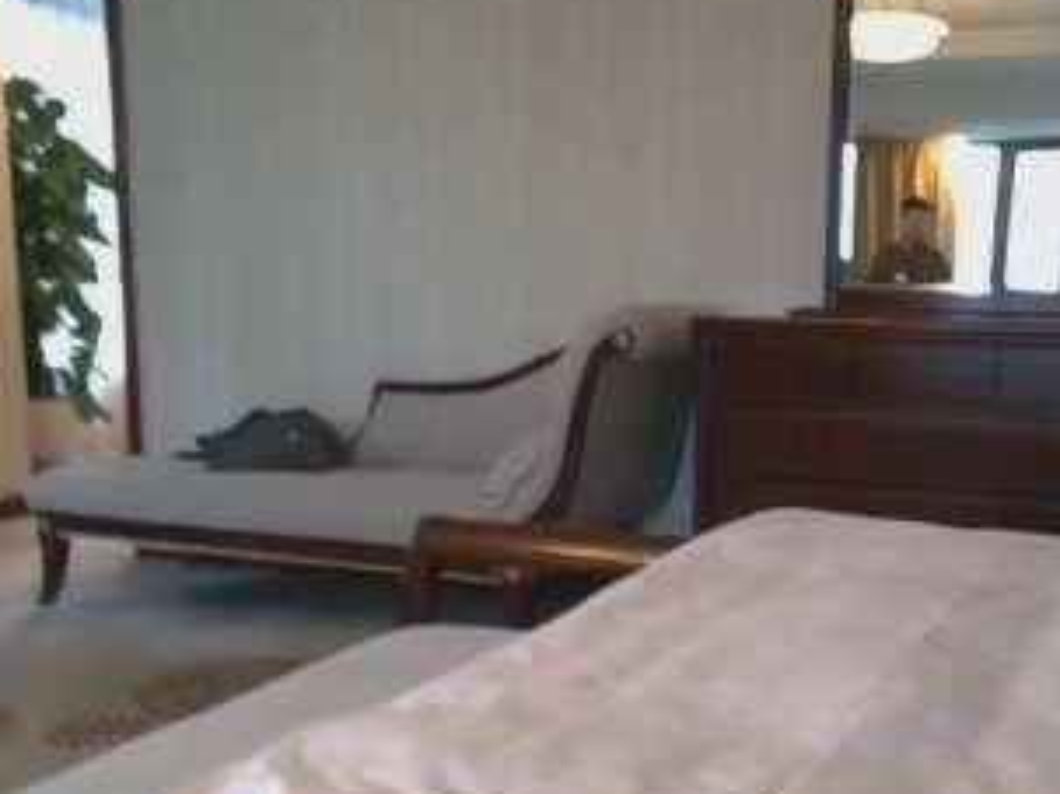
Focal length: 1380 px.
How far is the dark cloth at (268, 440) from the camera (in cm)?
400.6
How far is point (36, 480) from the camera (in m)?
3.67
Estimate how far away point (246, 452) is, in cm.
386.3
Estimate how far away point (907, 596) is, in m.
1.39
